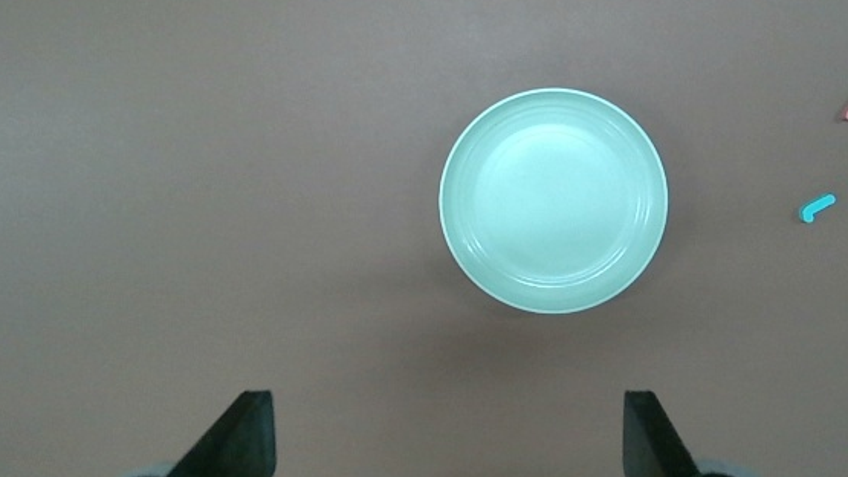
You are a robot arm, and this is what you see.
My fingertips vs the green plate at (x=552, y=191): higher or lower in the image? lower
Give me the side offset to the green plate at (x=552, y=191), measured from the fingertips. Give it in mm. right by 68 millimetres
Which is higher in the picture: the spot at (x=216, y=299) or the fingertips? the spot at (x=216, y=299)
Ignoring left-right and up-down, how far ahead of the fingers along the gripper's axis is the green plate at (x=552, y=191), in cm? about 37.1 centimetres
